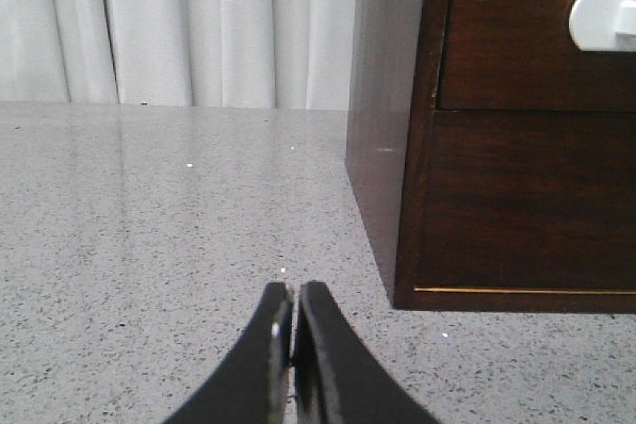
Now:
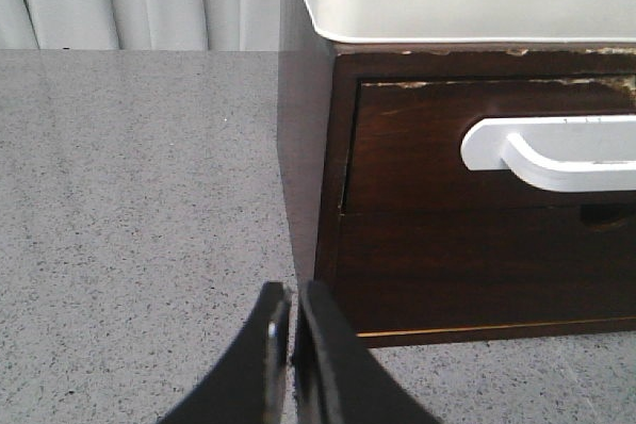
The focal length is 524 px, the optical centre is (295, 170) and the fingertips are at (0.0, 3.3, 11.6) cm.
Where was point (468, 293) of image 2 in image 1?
[584, 235]
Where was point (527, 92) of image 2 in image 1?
out of view
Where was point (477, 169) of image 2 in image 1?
[589, 50]
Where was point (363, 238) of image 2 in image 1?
[460, 144]
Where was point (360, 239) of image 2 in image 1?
[456, 145]
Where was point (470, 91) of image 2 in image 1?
out of view
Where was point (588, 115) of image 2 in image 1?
out of view
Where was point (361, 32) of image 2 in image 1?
out of view
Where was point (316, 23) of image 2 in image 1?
out of view
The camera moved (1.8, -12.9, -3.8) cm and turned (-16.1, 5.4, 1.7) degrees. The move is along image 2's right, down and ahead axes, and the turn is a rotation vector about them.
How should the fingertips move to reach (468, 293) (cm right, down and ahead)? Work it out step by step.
In image 1: (584, 235)
Lens distortion: small
With the camera's turn undone = (584, 235) rotated by (16.1, -5.4, -1.7) degrees = (524, 79)
Shift in y = 79 - 293 = -214 px
Pixels from centre = 79 - 170 = -91 px
Depth = (focal length · move down - pixels from centre · move ahead) / shift = (524 · (-12.9) - (-91) · (-3.8)) / (-214) = (-6759.6 - 345.8) / (-214) = -7105.4 / (-214) = 33.2 cm
Right of the camera ≈ 10.8 cm
Down from the camera ≈ 7.7 cm
From the fingertips = (right, down, depth) - fingertips = (10.8, 7.7, 33.2) - (0.0, 3.3, 11.6) = (10.8, 4.4, 21.6) cm
Between the fingers? no
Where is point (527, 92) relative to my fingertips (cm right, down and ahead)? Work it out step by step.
In image 1: out of view, so can't triangulate
Depth ≈ 25.4 cm
Right of the camera = (x - centre x) · depth / focal length = (527 - 295) · 25.4 / 524 = 11.2 cm
Down from the camera = (y - centre y) · depth / focal length = (92 - 170) · 25.4 / 524 = -3.8 cm
From the fingertips = (right, down, depth) - fingertips = (11.2, -3.8, 25.4) - (0.0, 3.3, 11.6) = (11.2, -7.1, 13.8) cm
Between the fingers? no
